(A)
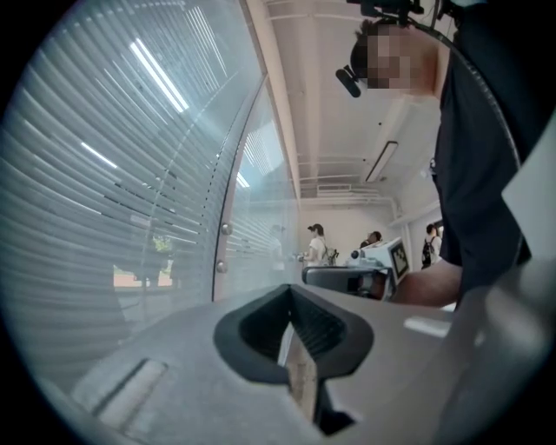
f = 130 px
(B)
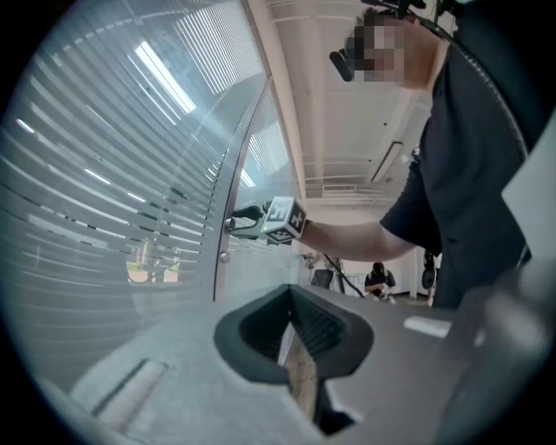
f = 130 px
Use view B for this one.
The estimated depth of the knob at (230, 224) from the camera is 35 centimetres.
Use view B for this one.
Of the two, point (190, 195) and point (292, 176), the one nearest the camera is point (190, 195).
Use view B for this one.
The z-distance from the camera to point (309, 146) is 274 centimetres.
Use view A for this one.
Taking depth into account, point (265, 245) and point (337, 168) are 329 centimetres apart.
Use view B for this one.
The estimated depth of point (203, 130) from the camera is 28 centimetres.
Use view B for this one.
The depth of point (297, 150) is 211 centimetres.
